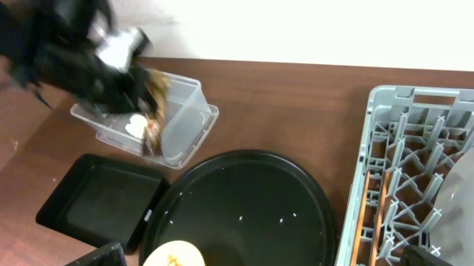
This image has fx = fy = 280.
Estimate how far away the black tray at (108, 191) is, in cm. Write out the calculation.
Actual span ≈ 19.5 cm
Opposite edges: (85, 242), (118, 161)
Span in pixels = sqrt((118 - 85)^2 + (242 - 161)^2) = 87 px
Depth = focal length * actual span / span in pixels = 280 * 19.5 / 87 = 62.8 cm
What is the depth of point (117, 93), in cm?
37.5
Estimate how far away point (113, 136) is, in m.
0.715
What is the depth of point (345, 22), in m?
0.599
